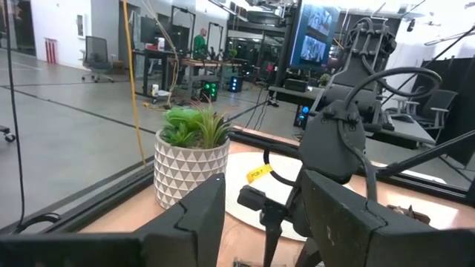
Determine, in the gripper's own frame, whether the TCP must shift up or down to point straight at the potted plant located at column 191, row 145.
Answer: Down.
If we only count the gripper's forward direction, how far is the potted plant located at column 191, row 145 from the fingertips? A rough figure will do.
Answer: 11 in.
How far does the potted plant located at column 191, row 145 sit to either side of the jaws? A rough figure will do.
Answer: Left 4 in.
